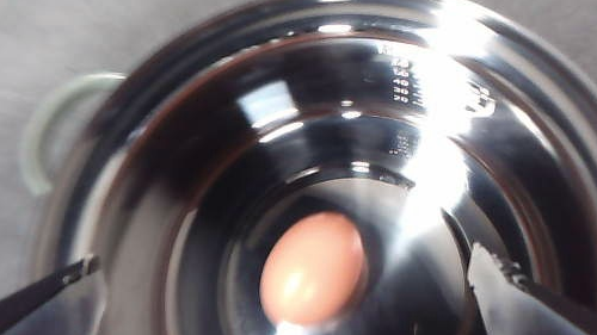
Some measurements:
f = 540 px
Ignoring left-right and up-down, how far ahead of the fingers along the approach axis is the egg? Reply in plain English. The approach depth from the fingertips to the egg is about 9.6cm.
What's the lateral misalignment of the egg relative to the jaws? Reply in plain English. With respect to the gripper tips, the lateral displacement of the egg is 1.0cm to the right.
